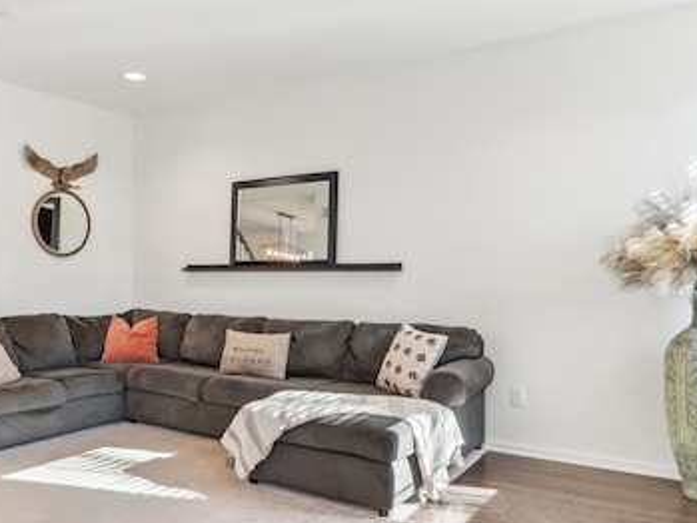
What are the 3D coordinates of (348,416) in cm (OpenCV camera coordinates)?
(-1, 78, 315)

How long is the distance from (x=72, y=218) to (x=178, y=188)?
97 centimetres

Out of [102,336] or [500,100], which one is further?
[102,336]

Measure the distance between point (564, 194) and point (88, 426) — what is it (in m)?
3.52

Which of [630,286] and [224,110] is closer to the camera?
[630,286]

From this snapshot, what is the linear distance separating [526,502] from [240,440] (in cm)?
147

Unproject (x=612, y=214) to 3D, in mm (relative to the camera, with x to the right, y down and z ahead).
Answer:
(1518, -269, 3905)

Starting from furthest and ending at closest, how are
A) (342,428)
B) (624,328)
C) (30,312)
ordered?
(30,312) > (624,328) > (342,428)

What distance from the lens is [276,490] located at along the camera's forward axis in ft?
10.4

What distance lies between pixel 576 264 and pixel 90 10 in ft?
10.6

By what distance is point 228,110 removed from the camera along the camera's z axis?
5.36m

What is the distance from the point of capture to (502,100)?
4.25m

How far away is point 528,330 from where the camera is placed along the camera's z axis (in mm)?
4104

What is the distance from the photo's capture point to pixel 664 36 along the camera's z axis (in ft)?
12.5

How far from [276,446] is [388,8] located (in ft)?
8.14

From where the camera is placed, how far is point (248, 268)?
5163mm

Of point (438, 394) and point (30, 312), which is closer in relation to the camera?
point (438, 394)

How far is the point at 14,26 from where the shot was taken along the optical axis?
12.0 feet

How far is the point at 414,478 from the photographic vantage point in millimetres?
3131

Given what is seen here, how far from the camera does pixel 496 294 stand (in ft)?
13.8

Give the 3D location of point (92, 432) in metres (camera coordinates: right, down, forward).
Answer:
(-1.80, 1.20, 4.21)

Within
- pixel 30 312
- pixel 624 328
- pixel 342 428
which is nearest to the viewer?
pixel 342 428

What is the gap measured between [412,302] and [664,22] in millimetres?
2202
